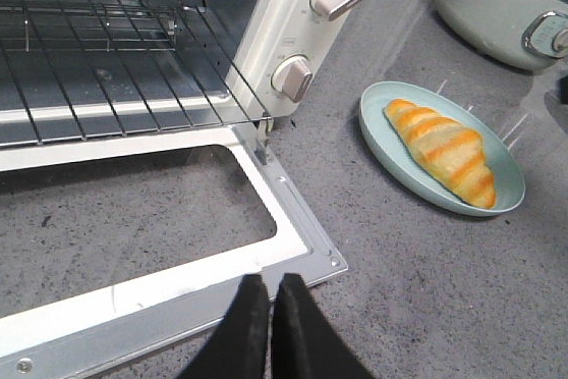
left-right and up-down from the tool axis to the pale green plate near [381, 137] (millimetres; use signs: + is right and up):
[118, -81]
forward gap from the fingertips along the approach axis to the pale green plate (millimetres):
404
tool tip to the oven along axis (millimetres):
334
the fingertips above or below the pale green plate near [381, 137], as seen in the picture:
below
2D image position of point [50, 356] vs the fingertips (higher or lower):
lower
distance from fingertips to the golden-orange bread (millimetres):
435
